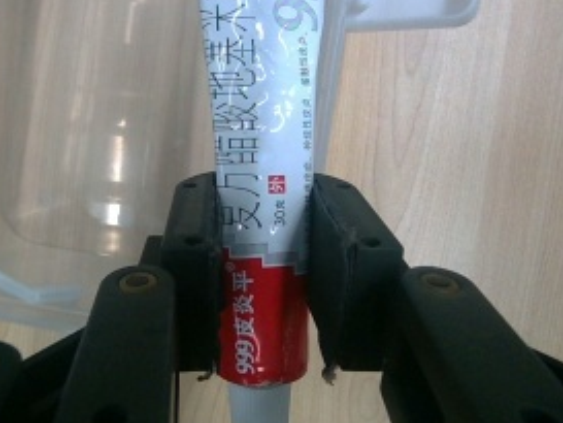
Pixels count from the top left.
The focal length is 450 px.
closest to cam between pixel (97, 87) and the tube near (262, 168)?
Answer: tube near (262, 168)
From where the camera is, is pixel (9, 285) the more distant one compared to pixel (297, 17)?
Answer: yes
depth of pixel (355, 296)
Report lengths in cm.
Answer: 8.1
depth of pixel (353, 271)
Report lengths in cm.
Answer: 8.0
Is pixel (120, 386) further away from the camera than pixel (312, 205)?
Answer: no
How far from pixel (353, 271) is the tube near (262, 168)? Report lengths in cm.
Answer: 2.8
